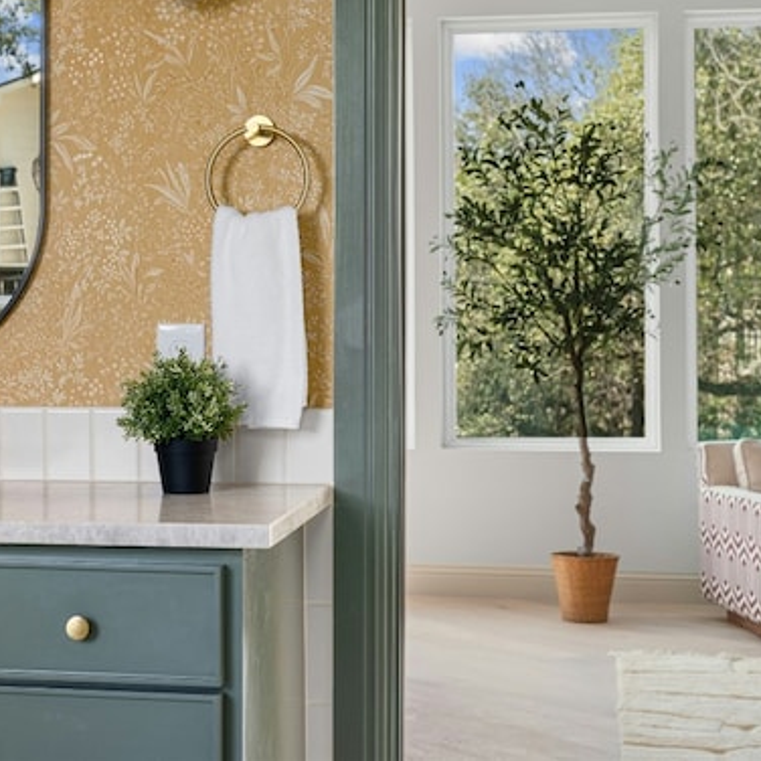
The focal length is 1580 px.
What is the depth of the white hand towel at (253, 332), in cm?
253.9
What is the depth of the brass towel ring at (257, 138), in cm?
256.2
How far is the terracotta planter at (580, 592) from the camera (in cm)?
611.3
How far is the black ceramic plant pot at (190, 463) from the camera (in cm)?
237.3
